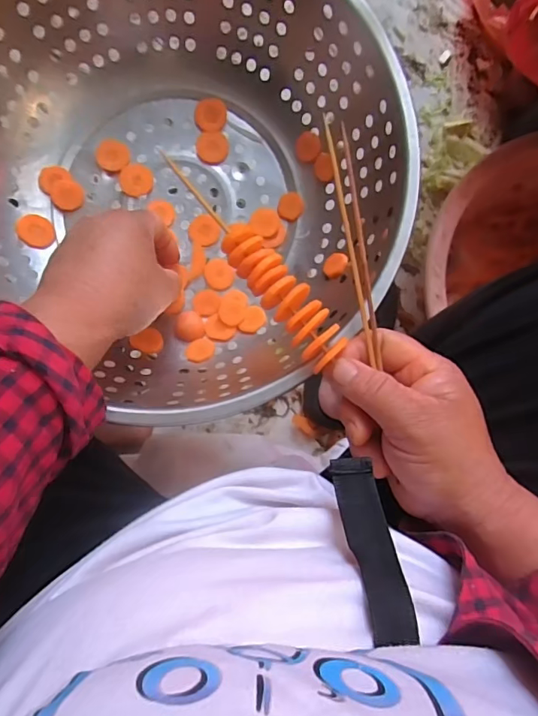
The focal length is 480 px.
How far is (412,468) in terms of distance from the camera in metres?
0.257

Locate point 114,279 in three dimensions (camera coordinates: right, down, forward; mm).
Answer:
(-94, -48, 288)

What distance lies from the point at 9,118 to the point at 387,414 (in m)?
0.352

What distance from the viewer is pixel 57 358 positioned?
245 mm

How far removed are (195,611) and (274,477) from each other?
0.377 ft

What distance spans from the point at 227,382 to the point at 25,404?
0.460 ft

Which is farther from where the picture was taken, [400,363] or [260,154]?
[260,154]

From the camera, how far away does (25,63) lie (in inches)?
13.89

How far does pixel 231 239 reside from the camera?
0.285 meters

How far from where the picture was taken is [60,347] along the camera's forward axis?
9.90 inches

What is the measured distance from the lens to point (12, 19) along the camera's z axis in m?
0.332

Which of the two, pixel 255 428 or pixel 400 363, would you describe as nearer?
pixel 400 363

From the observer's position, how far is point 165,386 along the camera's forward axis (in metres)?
0.344

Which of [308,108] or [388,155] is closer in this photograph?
[388,155]

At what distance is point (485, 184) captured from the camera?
0.566 m

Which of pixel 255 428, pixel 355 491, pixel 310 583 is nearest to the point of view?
pixel 310 583

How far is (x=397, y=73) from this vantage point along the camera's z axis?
1.007 feet

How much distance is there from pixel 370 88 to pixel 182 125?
157 millimetres

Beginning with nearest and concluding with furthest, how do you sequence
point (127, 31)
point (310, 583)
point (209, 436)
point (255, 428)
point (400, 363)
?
point (310, 583), point (400, 363), point (127, 31), point (209, 436), point (255, 428)

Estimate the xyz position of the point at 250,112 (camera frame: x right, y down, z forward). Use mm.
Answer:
(-15, -206, 400)

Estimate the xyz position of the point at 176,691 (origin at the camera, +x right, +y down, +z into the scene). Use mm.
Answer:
(-27, 96, 137)

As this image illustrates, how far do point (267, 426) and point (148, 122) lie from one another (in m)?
0.432

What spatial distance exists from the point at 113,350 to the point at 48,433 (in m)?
0.131
